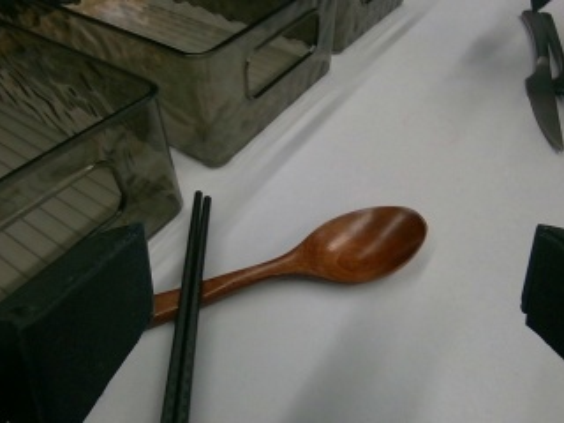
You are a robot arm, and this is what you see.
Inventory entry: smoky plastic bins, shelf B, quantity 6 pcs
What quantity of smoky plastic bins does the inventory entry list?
The entry lists 6 pcs.
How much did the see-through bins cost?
The photo can't tell me that.
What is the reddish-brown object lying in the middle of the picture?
It is a wooden spoon.
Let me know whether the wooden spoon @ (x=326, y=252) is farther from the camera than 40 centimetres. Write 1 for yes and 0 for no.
0
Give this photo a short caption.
Wooden spoon and dark chopsticks on a white table
